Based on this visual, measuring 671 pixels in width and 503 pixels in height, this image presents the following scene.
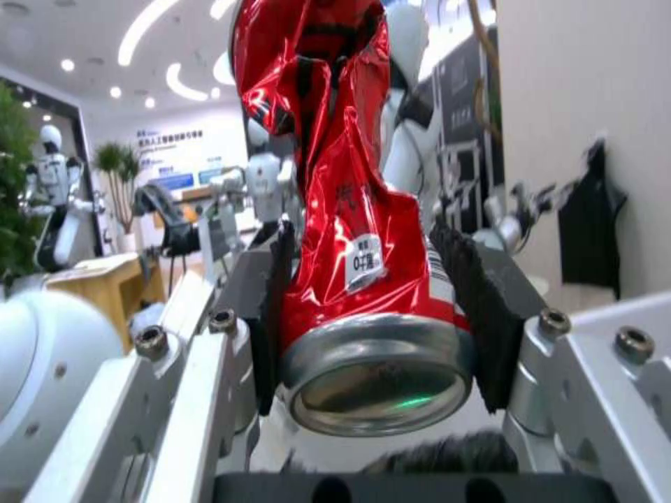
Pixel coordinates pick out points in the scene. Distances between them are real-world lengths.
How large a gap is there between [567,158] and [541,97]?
244 mm

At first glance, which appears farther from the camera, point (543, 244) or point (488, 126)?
point (488, 126)

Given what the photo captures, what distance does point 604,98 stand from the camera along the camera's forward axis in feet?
3.884

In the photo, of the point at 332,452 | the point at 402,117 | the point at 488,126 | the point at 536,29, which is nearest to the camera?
the point at 332,452

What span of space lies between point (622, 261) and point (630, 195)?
0.182m

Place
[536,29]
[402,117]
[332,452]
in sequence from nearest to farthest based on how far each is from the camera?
[332,452], [402,117], [536,29]

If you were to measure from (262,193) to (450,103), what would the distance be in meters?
1.401

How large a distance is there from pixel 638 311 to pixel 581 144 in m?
0.928

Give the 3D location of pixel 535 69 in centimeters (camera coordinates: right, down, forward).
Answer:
(88.9, -60.8, 150.1)

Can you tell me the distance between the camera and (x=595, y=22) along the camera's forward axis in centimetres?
118.0

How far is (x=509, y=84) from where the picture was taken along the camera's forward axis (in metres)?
1.695

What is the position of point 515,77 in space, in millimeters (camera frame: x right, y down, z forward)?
(872, -631, 1635)

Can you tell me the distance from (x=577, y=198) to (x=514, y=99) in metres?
0.563

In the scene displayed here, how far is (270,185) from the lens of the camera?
7.718ft

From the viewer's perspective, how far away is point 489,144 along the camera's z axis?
7.259ft

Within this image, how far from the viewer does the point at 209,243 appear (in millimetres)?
2633

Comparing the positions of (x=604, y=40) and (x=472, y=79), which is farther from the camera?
(x=472, y=79)

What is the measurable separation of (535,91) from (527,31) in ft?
0.672

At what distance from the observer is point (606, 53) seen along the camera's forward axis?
1.156m

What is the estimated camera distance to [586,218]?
48.94 inches

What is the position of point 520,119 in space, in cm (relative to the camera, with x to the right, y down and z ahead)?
(89.9, -48.1, 164.2)

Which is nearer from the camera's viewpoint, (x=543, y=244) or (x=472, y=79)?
(x=543, y=244)

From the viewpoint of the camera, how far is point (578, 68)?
127.3cm
